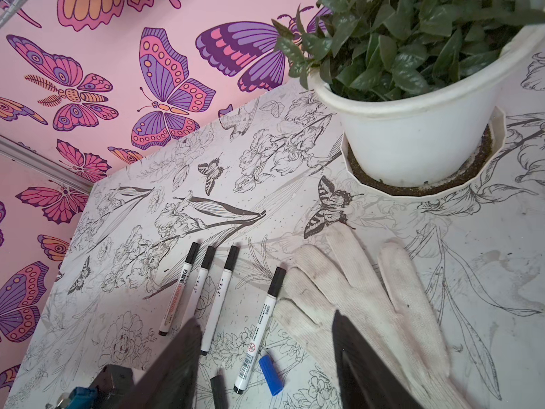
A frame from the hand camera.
Of the pair pixel 157,176 and pixel 390,171, the one farther out is pixel 157,176.
Out of pixel 406,114 and pixel 406,306, the one further from the camera is pixel 406,306.
Of pixel 389,35 and pixel 52,378, the more remote from the camera is pixel 52,378.
Measured point to point, pixel 406,306 and pixel 389,35 are 8.5 inches apart.
The z-distance from the camera to pixel 105,92 is 19.8 inches.
